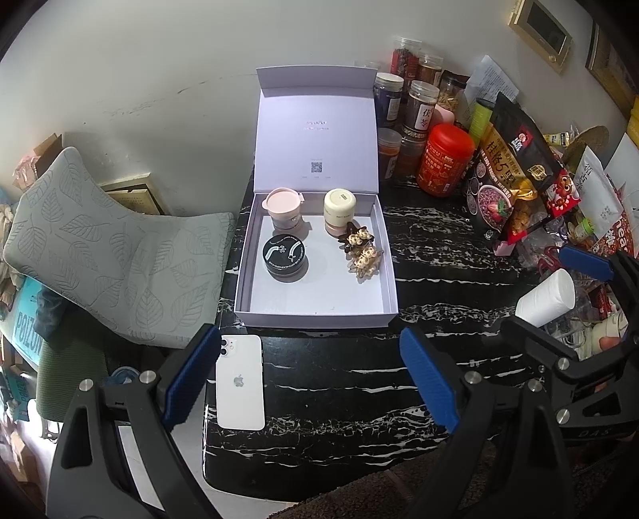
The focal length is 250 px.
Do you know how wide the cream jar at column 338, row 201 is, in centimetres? Around 4.9 cm, I'd say.
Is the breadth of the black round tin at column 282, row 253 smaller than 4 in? Yes.
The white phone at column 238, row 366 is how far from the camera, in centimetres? The camera is 31.1 cm from the white phone at column 238, row 366.
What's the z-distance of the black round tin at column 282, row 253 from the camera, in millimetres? Close to 376 mm.
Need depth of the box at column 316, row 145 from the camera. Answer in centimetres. Maybe 40.2 cm.
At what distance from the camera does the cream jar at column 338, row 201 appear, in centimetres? It's about 37.8 cm away.
